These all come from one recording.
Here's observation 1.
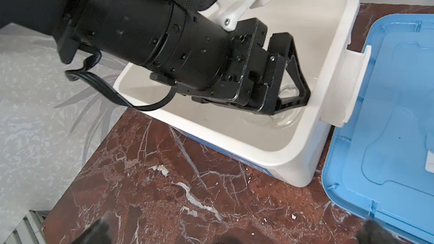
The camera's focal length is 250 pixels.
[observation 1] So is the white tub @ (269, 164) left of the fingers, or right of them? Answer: Right
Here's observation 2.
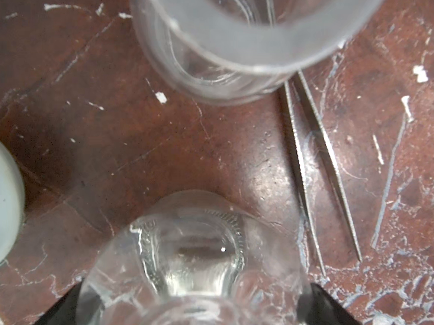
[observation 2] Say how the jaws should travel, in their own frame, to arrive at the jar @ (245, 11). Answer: Right 22 millimetres; up 91 millimetres; forward 57 millimetres
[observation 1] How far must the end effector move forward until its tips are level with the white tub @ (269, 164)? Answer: Around 116 millimetres
